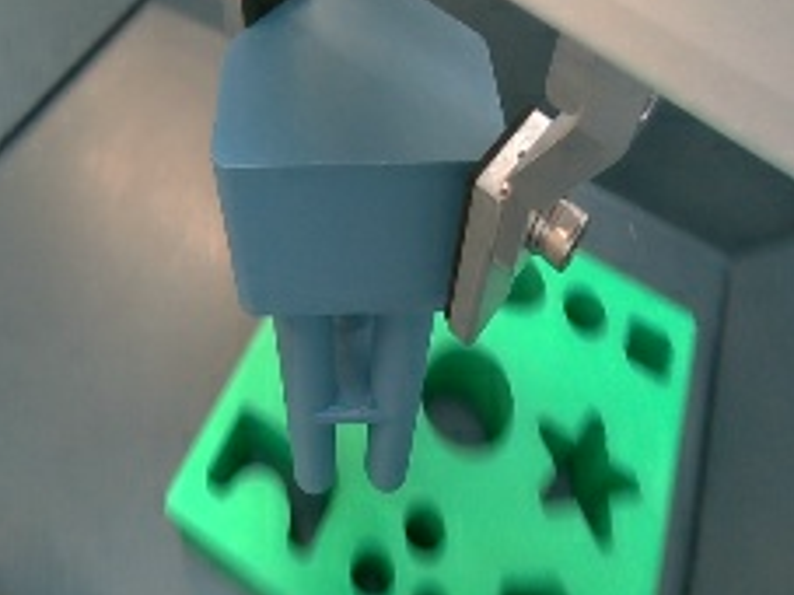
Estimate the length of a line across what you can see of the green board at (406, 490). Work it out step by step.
Real span ≈ 25.2 cm
Edge pixels: (189, 457), (666, 530)
Span in pixels = √((666 - 189)² + (530 - 457)²) = 483 px
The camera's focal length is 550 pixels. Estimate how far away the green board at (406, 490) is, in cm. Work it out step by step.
Distance from the camera = focal length × real span / span in pixels = 550 × 25.2 / 483 = 28.7 cm
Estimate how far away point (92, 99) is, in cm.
46.6
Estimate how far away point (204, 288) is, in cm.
39.1
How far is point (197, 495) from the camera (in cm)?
27.9
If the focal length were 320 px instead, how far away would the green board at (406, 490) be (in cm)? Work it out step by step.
Distance from the camera = focal length × real span / span in pixels = 320 × 25.2 / 483 = 16.7 cm
